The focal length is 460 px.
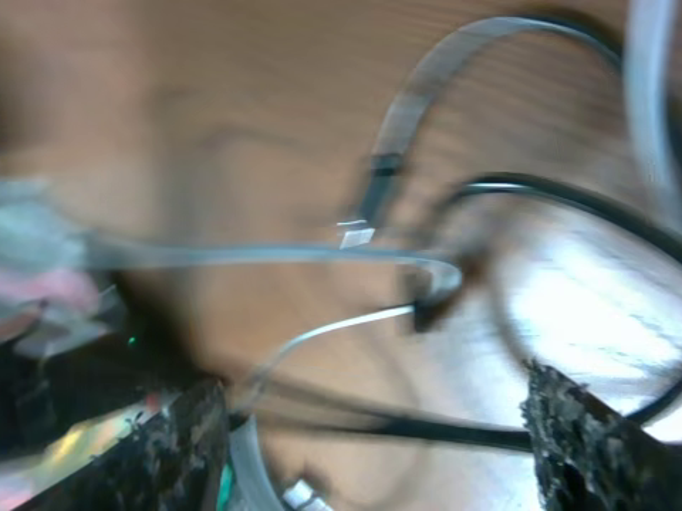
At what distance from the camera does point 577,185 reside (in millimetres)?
128

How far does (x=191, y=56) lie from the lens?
28.6cm

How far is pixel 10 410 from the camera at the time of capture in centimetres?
32.4

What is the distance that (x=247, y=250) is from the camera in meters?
0.27

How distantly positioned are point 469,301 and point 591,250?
0.05m

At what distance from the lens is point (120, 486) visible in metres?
0.07

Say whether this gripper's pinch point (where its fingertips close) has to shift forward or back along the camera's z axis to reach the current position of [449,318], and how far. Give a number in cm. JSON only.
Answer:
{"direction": "forward", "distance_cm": 7.6}

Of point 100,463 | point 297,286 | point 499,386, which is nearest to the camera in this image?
point 100,463

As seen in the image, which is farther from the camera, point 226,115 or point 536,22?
point 226,115

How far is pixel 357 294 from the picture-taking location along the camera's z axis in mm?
207

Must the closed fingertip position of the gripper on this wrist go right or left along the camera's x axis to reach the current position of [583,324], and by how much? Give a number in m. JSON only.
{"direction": "right", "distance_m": 0.067}

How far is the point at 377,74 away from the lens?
7.00 inches

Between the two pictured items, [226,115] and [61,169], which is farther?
[61,169]

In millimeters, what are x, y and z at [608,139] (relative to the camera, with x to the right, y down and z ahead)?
(73, -31, 120)

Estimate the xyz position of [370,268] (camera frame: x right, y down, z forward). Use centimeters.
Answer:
(1.3, 0.6, 19.9)

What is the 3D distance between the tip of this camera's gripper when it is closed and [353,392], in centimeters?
13.0

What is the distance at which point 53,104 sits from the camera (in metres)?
0.55

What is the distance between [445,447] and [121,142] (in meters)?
0.36

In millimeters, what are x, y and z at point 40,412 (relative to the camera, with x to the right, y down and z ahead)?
(-209, 110, 332)

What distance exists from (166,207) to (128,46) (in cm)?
12.7

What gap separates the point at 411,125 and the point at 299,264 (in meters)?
0.10

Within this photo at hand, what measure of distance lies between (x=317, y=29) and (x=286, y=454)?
9.16 inches

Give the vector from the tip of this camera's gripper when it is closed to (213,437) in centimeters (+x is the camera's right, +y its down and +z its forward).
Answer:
(-3.2, 0.5, 0.5)

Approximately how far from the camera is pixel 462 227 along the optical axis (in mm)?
161

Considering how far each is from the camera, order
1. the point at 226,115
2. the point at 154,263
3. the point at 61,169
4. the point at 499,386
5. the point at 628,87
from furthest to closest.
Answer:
the point at 61,169, the point at 154,263, the point at 226,115, the point at 499,386, the point at 628,87

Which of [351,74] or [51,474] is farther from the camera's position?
[51,474]
